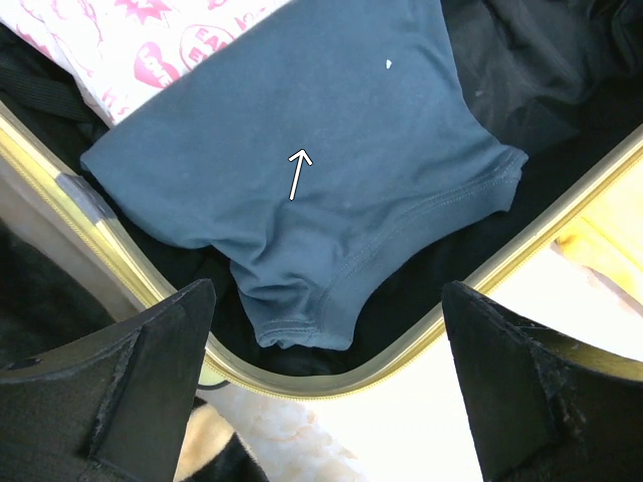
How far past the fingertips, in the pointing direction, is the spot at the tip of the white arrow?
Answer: 12.9cm
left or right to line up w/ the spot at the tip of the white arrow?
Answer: left
